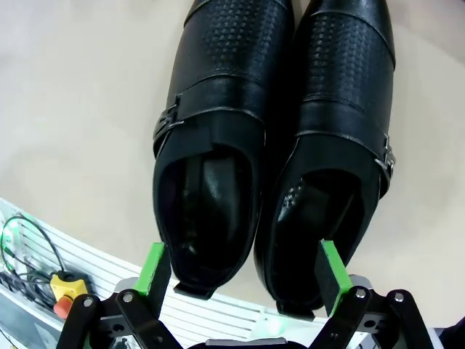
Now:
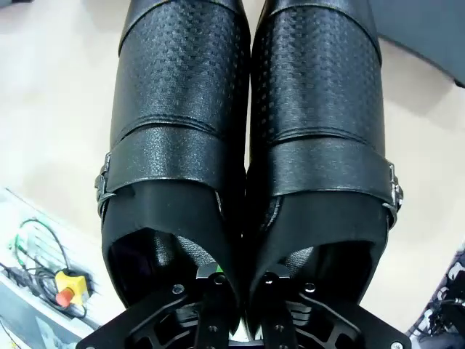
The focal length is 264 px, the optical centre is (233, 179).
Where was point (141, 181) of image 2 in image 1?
moved
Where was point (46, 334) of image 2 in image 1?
[47, 339]
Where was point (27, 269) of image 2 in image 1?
[18, 274]
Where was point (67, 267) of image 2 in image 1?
[62, 268]
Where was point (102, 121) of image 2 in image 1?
[93, 85]
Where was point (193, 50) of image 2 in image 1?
moved
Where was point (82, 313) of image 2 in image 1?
hidden
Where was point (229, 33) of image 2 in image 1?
moved
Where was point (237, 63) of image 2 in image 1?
moved
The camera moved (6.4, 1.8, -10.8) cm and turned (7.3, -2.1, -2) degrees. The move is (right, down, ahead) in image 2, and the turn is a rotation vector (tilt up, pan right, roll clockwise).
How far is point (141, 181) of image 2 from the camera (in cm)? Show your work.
Same point in image 1: it moved, so can't triangulate
Depth ≈ 9.5 cm
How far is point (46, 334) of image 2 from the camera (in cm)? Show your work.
Same point in image 1: (47, 339)
Lens distortion: too large to triangulate
Depth ≈ 61.0 cm
